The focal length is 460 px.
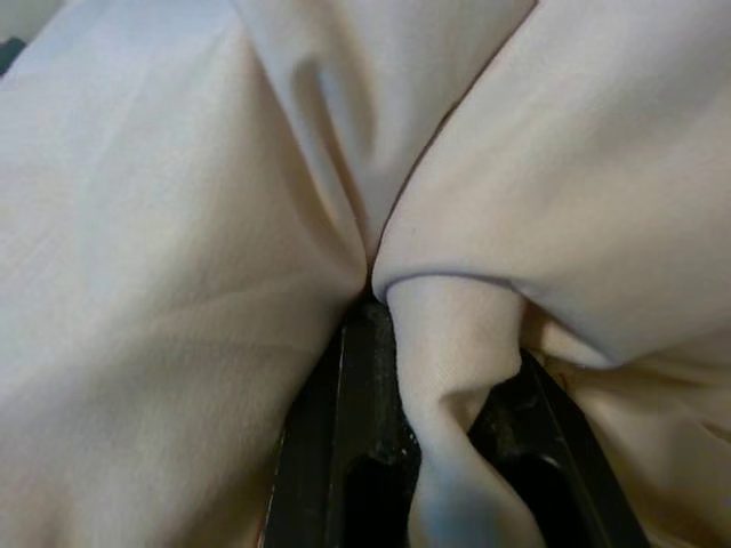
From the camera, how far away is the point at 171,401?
5.9 cm

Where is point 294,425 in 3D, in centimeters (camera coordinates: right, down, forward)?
(-1.0, 2.1, 6.2)

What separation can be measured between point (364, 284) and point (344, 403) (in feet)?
0.067

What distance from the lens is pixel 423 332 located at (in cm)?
6.1

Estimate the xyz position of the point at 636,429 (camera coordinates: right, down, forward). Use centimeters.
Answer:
(4.7, 2.8, 7.9)

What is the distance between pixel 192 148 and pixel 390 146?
28mm

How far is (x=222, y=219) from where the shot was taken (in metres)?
0.061

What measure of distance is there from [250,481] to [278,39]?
6.0 cm

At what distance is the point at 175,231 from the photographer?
0.061 meters

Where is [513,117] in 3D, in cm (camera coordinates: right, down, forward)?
(2.0, -2.0, 6.3)

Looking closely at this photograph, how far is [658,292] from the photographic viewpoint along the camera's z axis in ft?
0.201

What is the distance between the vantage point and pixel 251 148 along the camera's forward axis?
0.209 feet

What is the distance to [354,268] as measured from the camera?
7.4 cm

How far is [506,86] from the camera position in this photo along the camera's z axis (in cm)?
6.4

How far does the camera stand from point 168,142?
0.067m

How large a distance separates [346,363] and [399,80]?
4.1cm

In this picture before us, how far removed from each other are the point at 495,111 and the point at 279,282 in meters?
0.039

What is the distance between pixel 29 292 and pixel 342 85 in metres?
0.057

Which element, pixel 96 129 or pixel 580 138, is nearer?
pixel 580 138
